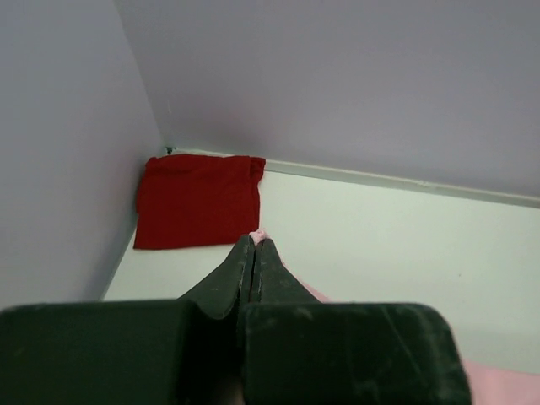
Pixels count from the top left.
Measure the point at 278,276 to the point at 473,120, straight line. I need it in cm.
65.6 centimeters

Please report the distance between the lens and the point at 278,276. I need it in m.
0.095 meters

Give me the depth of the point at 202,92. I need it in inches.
25.9 inches

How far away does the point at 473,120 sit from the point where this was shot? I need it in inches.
23.8 inches

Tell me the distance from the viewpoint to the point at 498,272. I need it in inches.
24.7 inches

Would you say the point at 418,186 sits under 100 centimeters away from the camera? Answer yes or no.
yes

